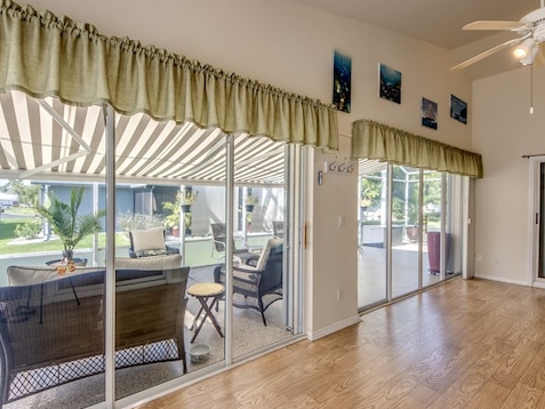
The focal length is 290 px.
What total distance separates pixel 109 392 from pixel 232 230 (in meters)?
1.49

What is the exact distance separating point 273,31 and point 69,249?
2.56 m

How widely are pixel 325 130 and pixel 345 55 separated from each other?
1.08 meters

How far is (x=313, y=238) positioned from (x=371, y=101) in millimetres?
1928

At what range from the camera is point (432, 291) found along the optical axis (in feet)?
16.3

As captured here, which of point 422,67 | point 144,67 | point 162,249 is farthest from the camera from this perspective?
point 422,67

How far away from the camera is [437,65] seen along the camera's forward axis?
4.79m

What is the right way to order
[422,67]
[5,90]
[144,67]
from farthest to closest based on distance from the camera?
1. [422,67]
2. [144,67]
3. [5,90]

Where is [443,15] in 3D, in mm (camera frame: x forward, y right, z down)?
(3671, 2038, -2269)

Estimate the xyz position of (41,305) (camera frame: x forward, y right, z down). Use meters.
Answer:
(1.78, -1.51, 0.66)

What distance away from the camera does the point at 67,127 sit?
72.6 inches

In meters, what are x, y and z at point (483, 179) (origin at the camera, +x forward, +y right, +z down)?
(5.90, 4.04, -0.46)

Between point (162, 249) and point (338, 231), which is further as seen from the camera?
point (338, 231)

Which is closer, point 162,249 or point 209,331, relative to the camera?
point 162,249

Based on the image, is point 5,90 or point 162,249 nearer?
point 5,90

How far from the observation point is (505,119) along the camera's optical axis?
5631mm

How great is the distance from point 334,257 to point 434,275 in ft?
10.7

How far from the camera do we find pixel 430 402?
86.0 inches

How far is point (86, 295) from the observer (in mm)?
1914

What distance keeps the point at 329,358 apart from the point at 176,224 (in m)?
1.90

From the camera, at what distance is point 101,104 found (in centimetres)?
172

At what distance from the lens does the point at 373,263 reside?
14.9 feet

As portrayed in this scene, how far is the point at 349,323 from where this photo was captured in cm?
351
